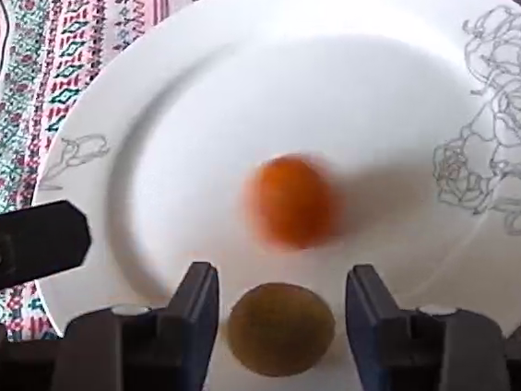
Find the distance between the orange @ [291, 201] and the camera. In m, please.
0.213 metres
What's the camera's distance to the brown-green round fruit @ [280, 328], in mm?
142 millimetres
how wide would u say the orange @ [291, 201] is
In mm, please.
30 millimetres
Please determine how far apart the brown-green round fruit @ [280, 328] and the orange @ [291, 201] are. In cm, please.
7.4 centimetres
